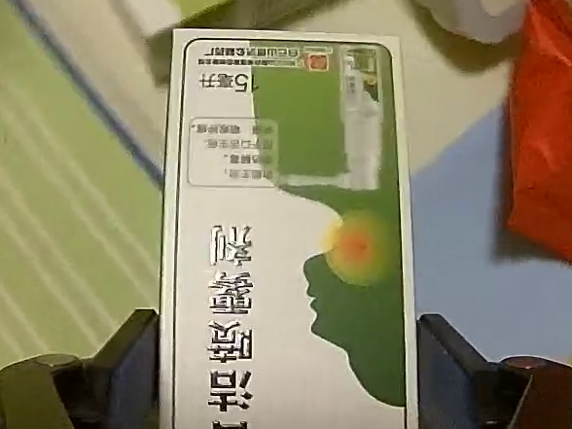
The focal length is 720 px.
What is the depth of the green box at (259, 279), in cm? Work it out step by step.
Actual size ≈ 4.4 cm
Edges: (160, 279), (411, 279)
Size in pixels = 411 - 160 = 251 px
Distance from the camera = focal length * actual size / size in pixels = 720 * 4.4 / 251 = 12.6 cm
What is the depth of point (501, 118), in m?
0.195
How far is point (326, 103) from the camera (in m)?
0.136
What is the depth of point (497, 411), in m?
0.093
